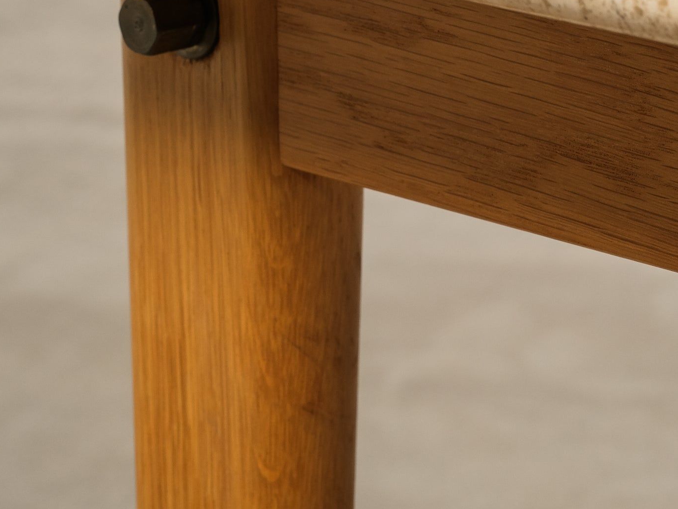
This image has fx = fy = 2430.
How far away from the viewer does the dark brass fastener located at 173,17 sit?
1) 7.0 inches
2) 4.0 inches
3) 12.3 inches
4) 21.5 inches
4

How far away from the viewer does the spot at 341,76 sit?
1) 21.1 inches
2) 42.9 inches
1

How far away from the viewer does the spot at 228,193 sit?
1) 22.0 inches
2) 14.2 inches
1

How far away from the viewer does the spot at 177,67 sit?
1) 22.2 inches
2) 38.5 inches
1

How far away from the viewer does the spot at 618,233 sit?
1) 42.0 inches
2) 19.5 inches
2

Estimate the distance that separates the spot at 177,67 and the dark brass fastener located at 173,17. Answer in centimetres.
2.1 centimetres

